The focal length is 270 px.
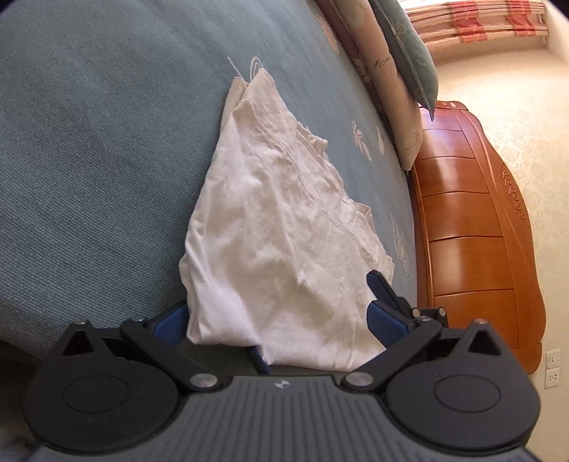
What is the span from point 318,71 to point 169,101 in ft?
1.29

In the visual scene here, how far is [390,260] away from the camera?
1.701ft

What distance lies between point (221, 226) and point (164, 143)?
0.224 feet

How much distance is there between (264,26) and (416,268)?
3.517 ft

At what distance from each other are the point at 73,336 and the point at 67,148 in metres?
0.10

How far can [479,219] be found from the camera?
1012mm

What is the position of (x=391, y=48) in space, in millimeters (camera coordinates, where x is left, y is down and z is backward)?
(-436, -760, -780)

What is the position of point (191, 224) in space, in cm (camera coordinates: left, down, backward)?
(5.4, -0.9, -15.1)

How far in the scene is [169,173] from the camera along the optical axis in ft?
0.51

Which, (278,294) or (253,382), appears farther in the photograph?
(278,294)

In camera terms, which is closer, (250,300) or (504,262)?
(250,300)

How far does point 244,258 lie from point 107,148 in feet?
0.39

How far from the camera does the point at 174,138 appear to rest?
0.16 meters

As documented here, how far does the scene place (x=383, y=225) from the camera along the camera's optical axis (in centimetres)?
61.1

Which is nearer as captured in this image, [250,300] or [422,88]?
[250,300]

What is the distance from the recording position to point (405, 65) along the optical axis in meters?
0.82

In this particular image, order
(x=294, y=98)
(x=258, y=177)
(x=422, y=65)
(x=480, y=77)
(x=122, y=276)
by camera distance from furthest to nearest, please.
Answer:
(x=480, y=77) > (x=422, y=65) > (x=294, y=98) > (x=258, y=177) > (x=122, y=276)

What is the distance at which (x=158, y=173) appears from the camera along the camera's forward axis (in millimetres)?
148

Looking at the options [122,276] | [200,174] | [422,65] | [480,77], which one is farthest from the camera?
[480,77]

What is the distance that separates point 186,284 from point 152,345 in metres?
0.06

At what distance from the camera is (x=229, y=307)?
0.485ft

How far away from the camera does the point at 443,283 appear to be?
962 mm

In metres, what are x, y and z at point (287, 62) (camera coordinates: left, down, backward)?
(-0.009, -0.261, -0.328)
